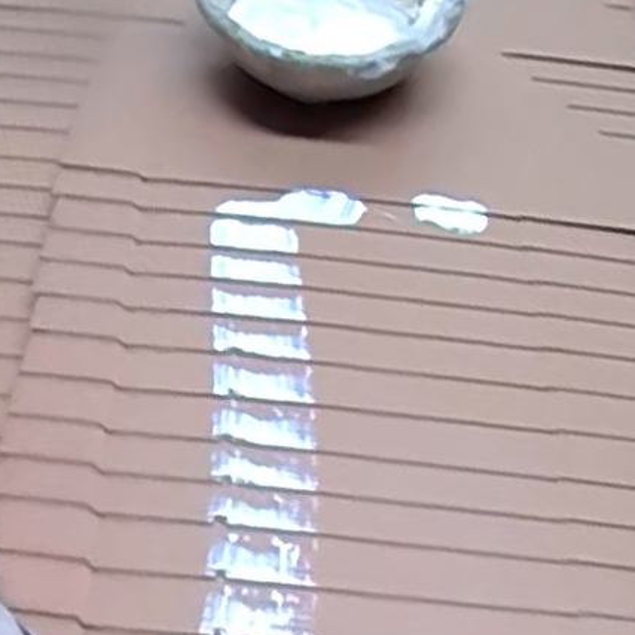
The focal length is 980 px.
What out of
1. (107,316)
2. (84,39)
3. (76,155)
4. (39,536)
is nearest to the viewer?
(39,536)

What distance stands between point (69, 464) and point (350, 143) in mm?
305

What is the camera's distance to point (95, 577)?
0.525 m

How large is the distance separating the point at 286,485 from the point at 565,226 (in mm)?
269

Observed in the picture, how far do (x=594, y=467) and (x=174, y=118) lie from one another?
386mm

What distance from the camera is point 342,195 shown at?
0.671 metres

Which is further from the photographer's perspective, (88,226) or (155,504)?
(88,226)

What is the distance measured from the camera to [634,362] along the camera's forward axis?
2.054 ft

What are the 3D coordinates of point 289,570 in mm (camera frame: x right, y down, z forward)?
(-16, 135, 531)

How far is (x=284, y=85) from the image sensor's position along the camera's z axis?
2.256 ft

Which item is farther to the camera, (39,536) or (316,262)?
(316,262)

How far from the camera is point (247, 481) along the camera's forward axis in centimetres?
55.5

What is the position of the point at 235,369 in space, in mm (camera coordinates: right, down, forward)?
(-49, 31, 588)

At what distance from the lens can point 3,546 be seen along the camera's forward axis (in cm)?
52.8

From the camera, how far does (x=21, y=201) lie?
670mm

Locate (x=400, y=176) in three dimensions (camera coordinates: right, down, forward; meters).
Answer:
(0.058, -0.099, 0.687)

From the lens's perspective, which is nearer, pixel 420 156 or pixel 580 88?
pixel 420 156

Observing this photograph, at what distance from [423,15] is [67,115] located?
0.279 metres

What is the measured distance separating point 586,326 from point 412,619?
0.735ft

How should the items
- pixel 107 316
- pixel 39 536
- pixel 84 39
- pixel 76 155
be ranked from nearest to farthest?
1. pixel 39 536
2. pixel 107 316
3. pixel 76 155
4. pixel 84 39

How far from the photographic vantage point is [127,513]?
54.2cm

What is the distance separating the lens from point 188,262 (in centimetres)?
63.3

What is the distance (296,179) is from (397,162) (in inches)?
2.85
